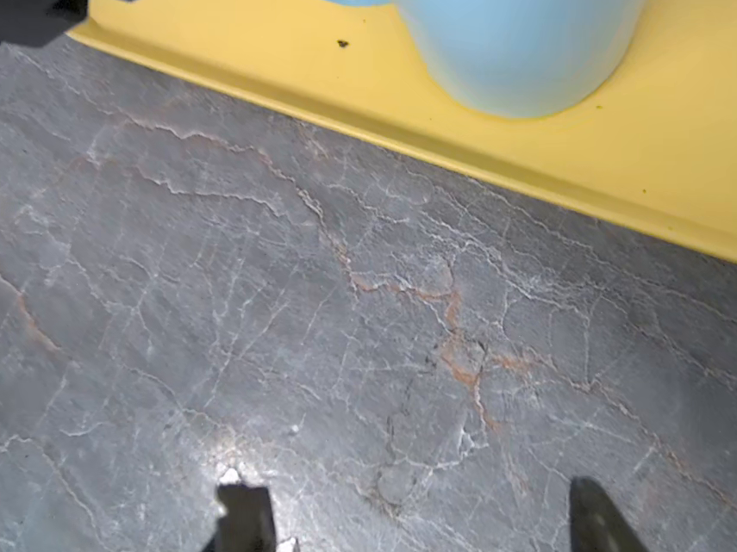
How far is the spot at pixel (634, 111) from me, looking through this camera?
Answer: 19.2 centimetres.
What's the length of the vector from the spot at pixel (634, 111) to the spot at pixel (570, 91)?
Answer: 2.8 centimetres.
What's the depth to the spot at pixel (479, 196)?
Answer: 21.0 centimetres.
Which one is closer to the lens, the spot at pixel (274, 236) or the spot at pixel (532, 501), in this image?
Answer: The spot at pixel (532, 501).
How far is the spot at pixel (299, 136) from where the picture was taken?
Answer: 23.4 centimetres.
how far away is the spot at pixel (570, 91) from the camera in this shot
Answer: 18.4 centimetres.
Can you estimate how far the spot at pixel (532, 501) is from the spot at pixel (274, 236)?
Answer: 12.7 centimetres.
